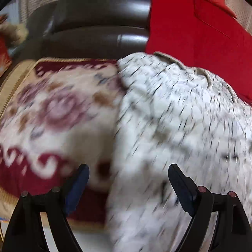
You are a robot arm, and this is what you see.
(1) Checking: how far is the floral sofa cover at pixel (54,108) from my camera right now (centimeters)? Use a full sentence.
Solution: The z-distance from the camera to the floral sofa cover at pixel (54,108) is 22.0 cm.
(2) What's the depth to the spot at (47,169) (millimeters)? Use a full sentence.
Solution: Along the camera's viewing axis, the spot at (47,169) is 150 mm out.
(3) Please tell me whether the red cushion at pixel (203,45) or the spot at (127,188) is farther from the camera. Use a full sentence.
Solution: Seen from the camera, of the red cushion at pixel (203,45) and the spot at (127,188) the further one is the red cushion at pixel (203,45).
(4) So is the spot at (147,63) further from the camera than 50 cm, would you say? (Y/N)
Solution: N
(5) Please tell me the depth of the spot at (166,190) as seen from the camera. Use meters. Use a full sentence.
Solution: The range from the camera to the spot at (166,190) is 0.136 m.
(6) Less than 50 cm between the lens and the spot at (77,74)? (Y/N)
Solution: Y
